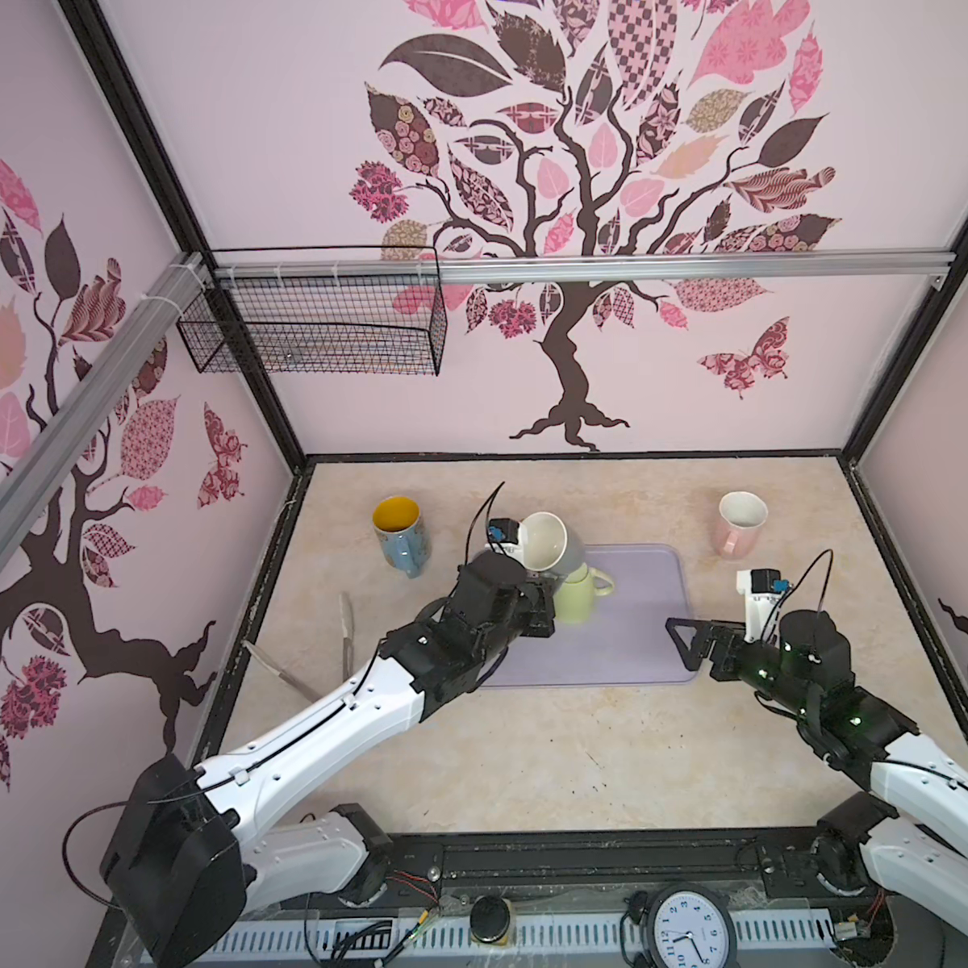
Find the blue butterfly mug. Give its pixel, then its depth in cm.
(402, 537), 98.4 cm
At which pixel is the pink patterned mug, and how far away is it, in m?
(736, 530), 0.987 m
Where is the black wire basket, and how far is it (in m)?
(325, 310), 0.964 m
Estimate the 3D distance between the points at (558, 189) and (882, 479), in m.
0.842
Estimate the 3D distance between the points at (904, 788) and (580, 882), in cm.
42.3
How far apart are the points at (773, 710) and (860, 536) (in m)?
0.548
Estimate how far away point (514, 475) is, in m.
1.217
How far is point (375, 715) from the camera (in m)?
0.506
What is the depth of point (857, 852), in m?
0.645
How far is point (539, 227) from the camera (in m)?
0.914
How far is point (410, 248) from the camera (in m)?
0.934
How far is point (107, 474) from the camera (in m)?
0.751
